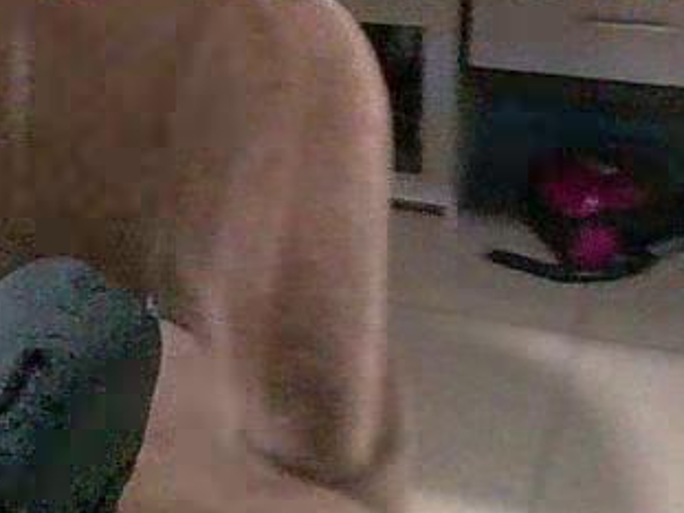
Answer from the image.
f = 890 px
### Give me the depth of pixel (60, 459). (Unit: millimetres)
71 mm

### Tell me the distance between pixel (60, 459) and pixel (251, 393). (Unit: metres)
0.633 m

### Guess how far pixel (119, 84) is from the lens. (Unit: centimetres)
86.9 cm

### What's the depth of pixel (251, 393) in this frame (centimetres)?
69.6 cm

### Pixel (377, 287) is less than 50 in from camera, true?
yep

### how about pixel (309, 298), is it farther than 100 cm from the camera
nope

